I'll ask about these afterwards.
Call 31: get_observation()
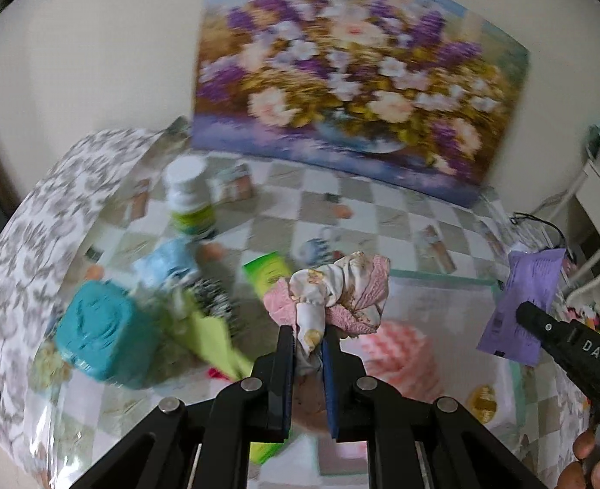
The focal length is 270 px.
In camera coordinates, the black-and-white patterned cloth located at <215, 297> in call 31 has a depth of 0.262 m.
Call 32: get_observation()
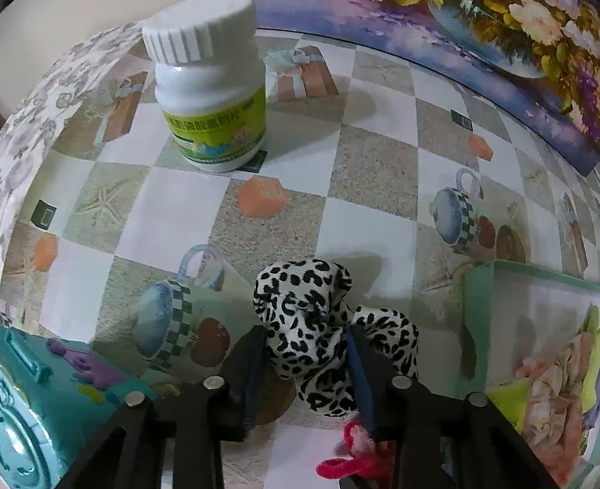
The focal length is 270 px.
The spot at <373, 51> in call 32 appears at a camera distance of 0.230 m.
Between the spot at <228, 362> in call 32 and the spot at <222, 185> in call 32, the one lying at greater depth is the spot at <222, 185> in call 32.
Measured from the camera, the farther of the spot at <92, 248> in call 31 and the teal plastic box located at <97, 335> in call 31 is the spot at <92, 248> in call 31.
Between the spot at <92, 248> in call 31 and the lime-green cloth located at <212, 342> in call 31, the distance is 0.251 m.
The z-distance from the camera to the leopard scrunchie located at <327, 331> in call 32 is 0.103 m.
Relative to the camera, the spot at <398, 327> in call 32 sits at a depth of 0.114 m.
